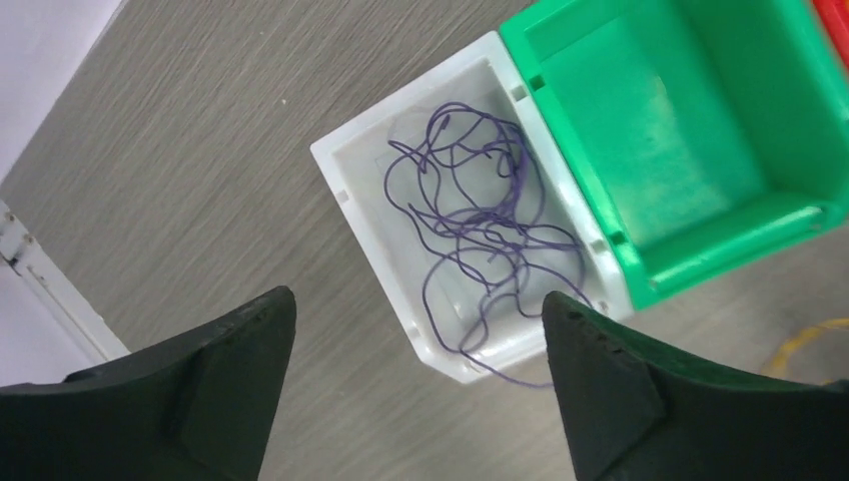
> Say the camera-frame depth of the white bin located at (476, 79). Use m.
0.241
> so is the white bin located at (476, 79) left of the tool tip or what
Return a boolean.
false
